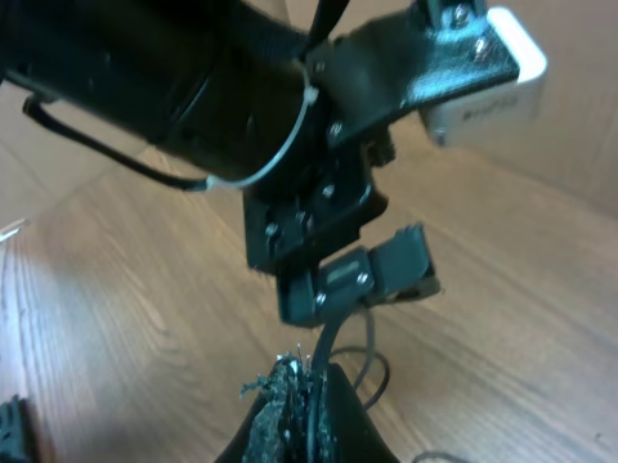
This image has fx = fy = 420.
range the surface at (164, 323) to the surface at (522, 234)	20.1 in.
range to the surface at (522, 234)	21.5 in.
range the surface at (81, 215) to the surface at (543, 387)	32.6 in.
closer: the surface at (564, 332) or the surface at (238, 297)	The surface at (564, 332).
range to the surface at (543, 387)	16.7 in.
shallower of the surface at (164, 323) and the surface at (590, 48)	The surface at (590, 48).
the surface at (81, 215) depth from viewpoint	32.8 in.
